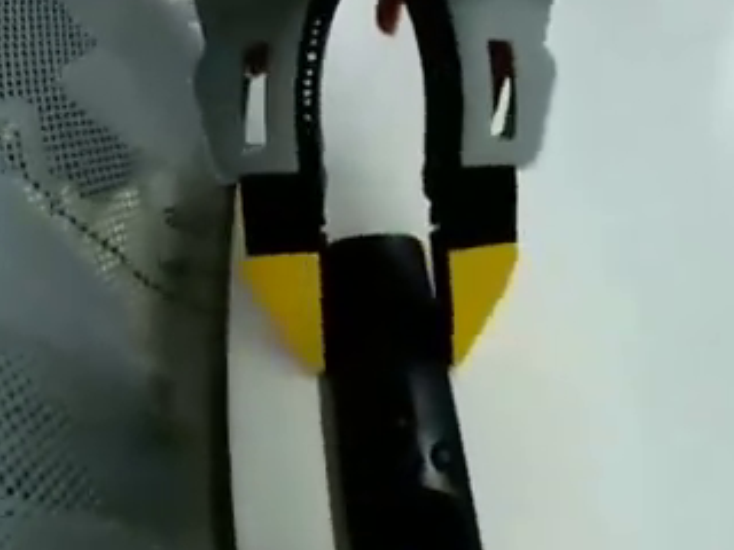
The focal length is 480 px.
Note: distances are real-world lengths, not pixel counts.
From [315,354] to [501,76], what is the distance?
0.100 metres

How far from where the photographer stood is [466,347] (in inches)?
5.97

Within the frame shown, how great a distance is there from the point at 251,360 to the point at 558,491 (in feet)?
0.374

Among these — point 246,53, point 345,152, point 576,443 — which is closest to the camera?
point 246,53

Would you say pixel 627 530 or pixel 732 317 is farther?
pixel 732 317

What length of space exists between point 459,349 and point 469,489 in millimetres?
45

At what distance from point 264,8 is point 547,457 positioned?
0.515 ft

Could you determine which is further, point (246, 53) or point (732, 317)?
point (732, 317)

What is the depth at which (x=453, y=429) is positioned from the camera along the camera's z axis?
140 millimetres

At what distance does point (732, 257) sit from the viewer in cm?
19.4

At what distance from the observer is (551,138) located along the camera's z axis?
0.237 m

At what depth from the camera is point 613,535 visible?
0.419ft

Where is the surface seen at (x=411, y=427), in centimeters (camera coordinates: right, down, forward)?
(1.3, 4.5, 13.7)

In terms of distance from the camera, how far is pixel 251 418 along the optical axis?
154mm

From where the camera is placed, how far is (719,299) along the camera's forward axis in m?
0.180

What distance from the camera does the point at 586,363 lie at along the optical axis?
0.164 m

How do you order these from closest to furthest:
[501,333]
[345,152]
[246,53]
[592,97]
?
[246,53] → [501,333] → [345,152] → [592,97]

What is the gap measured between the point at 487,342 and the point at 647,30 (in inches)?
14.19

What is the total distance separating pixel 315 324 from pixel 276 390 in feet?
0.104

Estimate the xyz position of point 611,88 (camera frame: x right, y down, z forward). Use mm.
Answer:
(154, -127, 272)

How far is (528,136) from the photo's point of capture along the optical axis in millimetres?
122

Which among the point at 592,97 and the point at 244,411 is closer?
the point at 244,411

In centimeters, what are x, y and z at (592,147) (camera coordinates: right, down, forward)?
(11.8, -7.1, 23.4)
